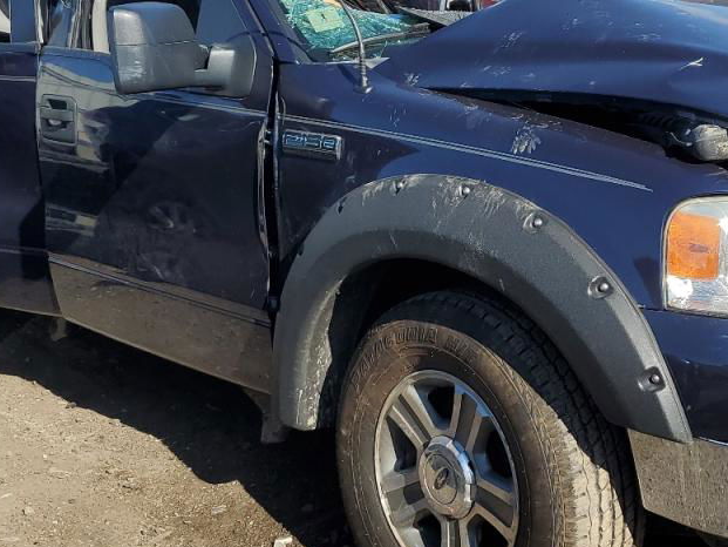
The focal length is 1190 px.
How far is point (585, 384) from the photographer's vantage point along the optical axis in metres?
2.43

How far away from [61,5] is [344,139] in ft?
4.77

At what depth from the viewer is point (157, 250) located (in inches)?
141

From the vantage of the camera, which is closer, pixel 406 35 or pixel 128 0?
pixel 406 35

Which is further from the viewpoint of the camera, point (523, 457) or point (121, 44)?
point (121, 44)

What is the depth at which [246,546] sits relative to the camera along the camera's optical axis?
11.4 ft

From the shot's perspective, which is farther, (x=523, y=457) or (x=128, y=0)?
(x=128, y=0)

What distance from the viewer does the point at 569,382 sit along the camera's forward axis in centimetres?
252

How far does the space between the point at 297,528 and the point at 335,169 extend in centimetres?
116

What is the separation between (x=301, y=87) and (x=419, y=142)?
1.57 feet

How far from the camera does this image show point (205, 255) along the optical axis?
3437mm

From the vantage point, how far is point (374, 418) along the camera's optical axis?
2.92 m

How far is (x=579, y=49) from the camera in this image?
2.80 meters

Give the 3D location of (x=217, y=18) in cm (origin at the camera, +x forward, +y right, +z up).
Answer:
(348, -42, 74)

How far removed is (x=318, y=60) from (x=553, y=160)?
94 cm

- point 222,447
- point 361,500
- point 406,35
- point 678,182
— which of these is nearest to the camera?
point 678,182

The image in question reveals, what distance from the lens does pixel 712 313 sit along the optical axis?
2324 millimetres

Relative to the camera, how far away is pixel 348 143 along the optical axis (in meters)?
3.00

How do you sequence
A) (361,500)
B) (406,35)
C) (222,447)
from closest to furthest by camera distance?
1. (361,500)
2. (406,35)
3. (222,447)

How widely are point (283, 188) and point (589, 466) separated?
1161 mm

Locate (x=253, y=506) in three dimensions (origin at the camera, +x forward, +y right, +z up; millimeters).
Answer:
(3720, -340, -723)

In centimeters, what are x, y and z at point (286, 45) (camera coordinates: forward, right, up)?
(329, -21, 63)

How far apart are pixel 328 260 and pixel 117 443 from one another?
5.39 feet
